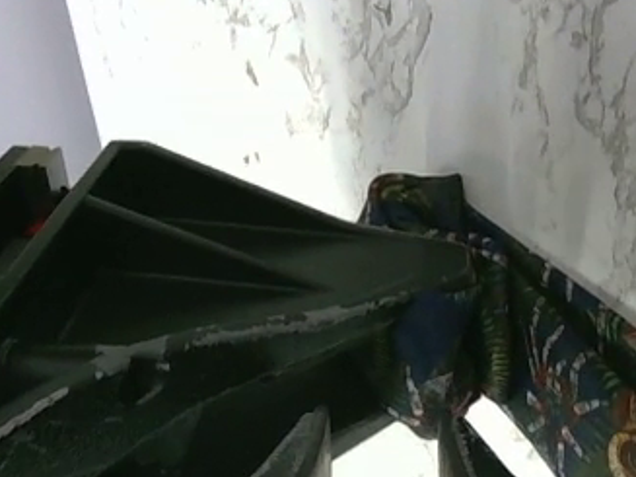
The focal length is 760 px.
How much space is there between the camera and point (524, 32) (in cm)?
14.6

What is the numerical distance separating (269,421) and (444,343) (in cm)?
4.2

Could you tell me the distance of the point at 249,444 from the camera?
6.41 inches

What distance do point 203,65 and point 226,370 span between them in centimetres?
22.7

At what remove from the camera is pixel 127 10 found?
0.427m

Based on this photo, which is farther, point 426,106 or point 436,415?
point 426,106

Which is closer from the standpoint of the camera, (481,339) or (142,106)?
(481,339)

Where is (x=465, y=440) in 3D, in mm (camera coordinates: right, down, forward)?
(24, 33, 120)

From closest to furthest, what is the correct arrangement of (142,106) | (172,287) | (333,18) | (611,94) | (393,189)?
1. (611,94)
2. (172,287)
3. (393,189)
4. (333,18)
5. (142,106)

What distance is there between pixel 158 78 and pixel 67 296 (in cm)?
28.7

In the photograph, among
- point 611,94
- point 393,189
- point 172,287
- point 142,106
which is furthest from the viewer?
point 142,106

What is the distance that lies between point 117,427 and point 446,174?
0.101 metres

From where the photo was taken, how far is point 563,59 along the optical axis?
13.9cm

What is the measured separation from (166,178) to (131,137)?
36.4 cm

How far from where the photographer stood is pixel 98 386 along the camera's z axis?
0.114 metres

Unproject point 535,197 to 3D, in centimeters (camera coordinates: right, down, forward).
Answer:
(4.5, -0.8, 15.5)

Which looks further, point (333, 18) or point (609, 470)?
point (333, 18)

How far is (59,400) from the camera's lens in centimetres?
10.8

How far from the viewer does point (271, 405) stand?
6.61 inches

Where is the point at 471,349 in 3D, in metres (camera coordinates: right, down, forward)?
(0.034, 0.025, 0.166)

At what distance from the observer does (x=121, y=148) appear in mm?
164

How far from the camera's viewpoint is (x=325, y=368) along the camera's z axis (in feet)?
0.573

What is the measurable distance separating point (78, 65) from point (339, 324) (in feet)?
1.819
